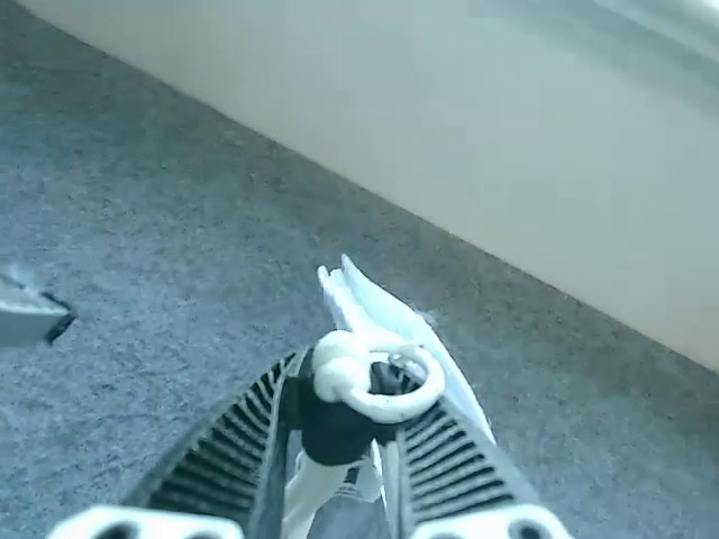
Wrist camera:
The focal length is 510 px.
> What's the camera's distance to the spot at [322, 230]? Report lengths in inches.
about 17.3 inches
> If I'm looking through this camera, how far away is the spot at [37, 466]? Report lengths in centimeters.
about 25.4 centimeters
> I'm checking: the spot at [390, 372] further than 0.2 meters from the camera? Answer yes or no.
no
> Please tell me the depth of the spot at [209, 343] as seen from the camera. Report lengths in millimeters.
about 331 millimeters
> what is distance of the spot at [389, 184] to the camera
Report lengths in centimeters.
about 49.0 centimeters
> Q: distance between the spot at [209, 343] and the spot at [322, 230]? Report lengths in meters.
about 0.151 meters
